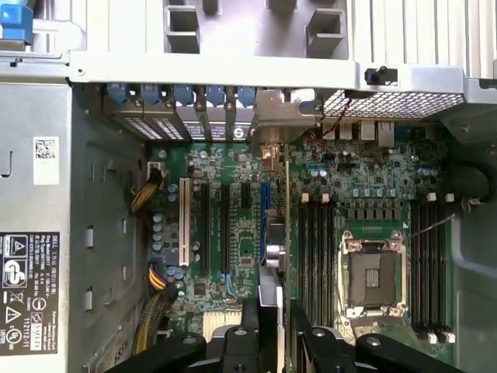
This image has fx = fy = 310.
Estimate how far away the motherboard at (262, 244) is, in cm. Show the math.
Actual size ≈ 31.5 cm
Opposite edges: (149, 245), (448, 244)
Size in pixels = √((448 − 149)² + (245 − 244)²) = 299 px
Depth = focal length × actual size ÷ size in pixels = 310 × 31.5 ÷ 299 = 32.7 cm
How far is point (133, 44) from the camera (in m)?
0.34
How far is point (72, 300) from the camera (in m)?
0.17
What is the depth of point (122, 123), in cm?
22.7
